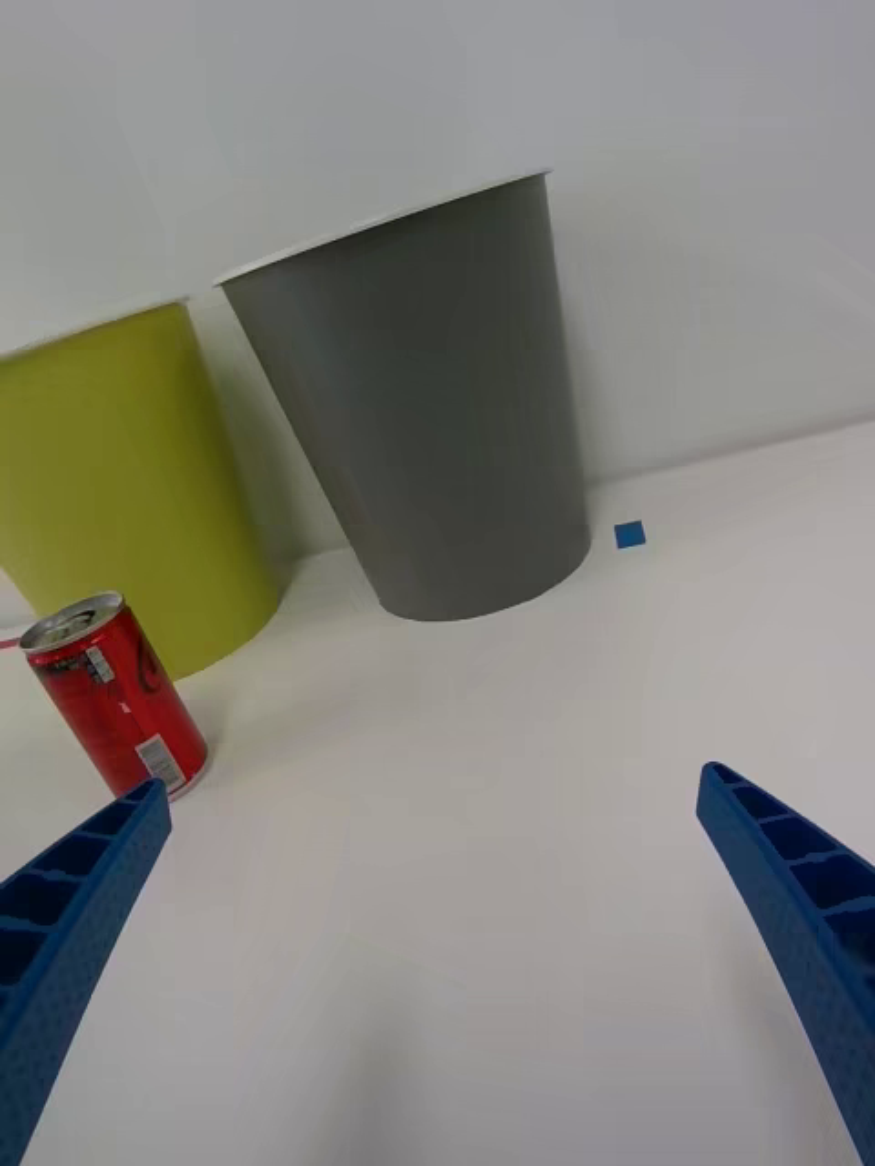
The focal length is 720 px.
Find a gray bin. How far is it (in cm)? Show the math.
Pixel: (440, 421)
Edges: (377, 219), (500, 610)
Apparent size = √((500 - 377)² + (610 - 219)²) = 410 px
True size ≈ 23.1 cm
Distance = focal length × true size / apparent size = 720 × 23.1 / 410 = 40.6 cm
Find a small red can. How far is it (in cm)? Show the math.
Pixel: (121, 702)
Edges: (60, 609), (183, 792)
Apparent size = √((183 - 60)² + (792 - 609)²) = 220 px
True size ≈ 11.3 cm
Distance = focal length × true size / apparent size = 720 × 11.3 / 220 = 37.0 cm
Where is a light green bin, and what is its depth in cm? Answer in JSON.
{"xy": [113, 483], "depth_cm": 43.4}
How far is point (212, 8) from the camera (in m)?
0.458
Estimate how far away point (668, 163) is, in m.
0.476
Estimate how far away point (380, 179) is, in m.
0.496
